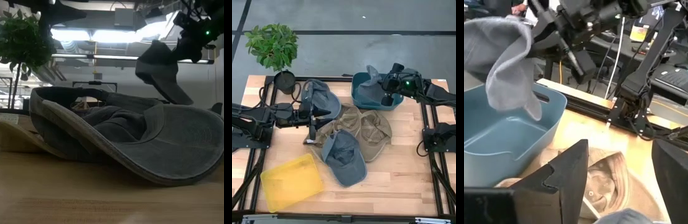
The grey hat at [503, 57] lies at roughly 11.3 in from the camera.
Depth aside, aligning with the grey hat at [503, 57] needs a move of 5.8 in to the left and 1.3 in up.
